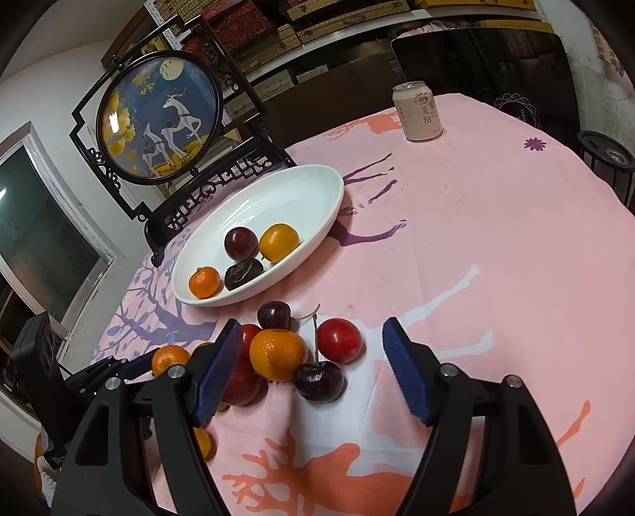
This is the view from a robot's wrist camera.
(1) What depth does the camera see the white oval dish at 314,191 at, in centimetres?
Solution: Approximately 32.4 cm
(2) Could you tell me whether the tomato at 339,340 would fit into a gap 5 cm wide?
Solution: Yes
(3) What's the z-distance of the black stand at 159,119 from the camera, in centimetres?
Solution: Approximately 37.3 cm
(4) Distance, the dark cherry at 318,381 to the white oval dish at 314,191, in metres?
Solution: Approximately 0.255 m
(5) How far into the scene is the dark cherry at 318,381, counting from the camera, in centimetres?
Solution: Approximately 12.9 cm
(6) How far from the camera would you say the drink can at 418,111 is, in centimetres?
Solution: Approximately 28.3 cm
